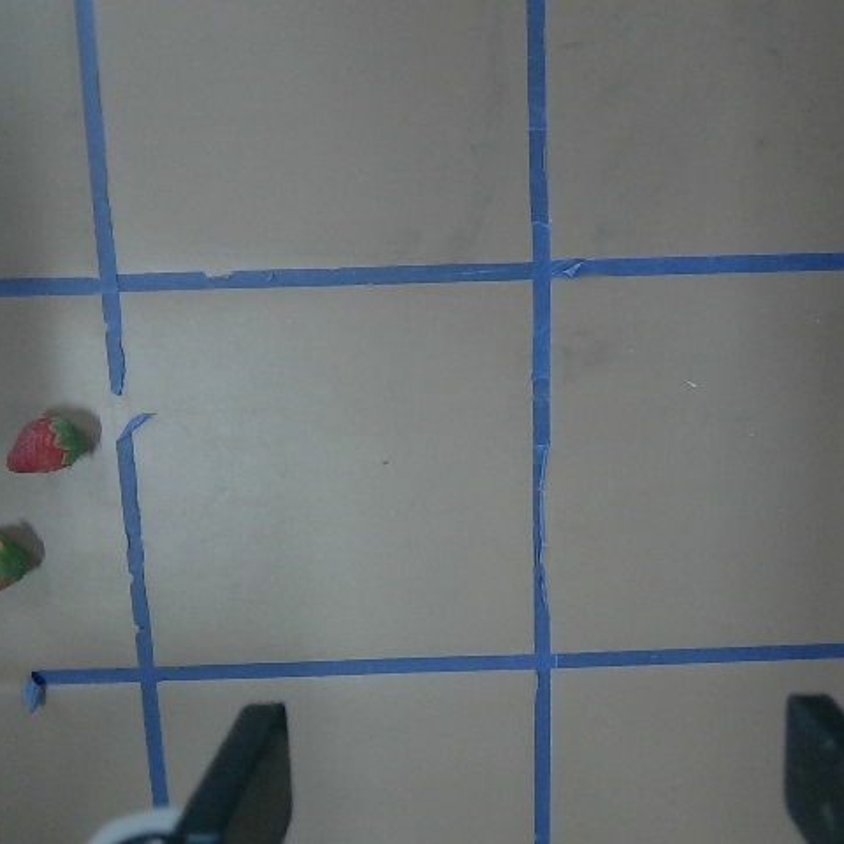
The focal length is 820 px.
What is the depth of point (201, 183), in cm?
45.0
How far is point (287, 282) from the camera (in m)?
0.461
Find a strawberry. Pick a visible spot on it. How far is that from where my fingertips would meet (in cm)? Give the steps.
Where the fingertips would meet: pixel (532, 718), depth ≈ 16.0 cm
Strawberry: pixel (48, 447), depth ≈ 44.9 cm
Ahead = object depth - fingertip depth = 44.9 - 16.0 = 28.9 cm
Right of the fingertips ≈ -24.4 cm
Down from the fingertips ≈ -4.5 cm
Straight-line distance = √(ahead² + right² + down²) = √(28.9² + (-24.4)² + (-4.5)²) = 38.1 cm
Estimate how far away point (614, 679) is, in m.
0.513
